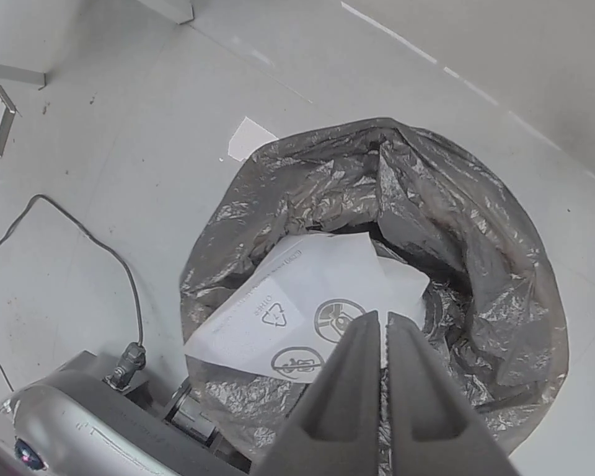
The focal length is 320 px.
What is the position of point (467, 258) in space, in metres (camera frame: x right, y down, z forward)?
(0.081, 0.013, 0.144)

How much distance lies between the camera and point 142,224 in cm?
49.2

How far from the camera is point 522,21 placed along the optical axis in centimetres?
28.0

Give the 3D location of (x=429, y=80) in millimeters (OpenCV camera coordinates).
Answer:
(159, -190, 337)

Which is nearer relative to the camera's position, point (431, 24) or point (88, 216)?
point (431, 24)

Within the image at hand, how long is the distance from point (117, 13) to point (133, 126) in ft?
0.629

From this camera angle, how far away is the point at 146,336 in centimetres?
55.3

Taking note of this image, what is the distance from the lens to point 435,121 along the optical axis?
13.75 inches

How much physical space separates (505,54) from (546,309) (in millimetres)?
337

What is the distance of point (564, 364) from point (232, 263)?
0.646 ft

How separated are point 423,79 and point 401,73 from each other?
2.9 centimetres

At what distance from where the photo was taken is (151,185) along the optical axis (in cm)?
47.0

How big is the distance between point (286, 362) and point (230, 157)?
13.19 inches

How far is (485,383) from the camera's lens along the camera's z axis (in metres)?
0.176

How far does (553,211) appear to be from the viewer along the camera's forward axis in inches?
13.50

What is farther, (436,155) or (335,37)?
(335,37)

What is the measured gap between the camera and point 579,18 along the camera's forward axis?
25.3cm

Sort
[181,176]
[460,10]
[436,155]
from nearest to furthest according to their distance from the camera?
[436,155] → [460,10] → [181,176]

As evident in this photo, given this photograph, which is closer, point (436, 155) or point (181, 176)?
point (436, 155)

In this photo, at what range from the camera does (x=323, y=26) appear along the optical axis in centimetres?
35.0

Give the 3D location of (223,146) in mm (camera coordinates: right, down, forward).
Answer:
(-102, -118, 425)

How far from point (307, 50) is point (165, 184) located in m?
0.275

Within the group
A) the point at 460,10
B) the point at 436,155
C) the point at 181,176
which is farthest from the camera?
the point at 181,176
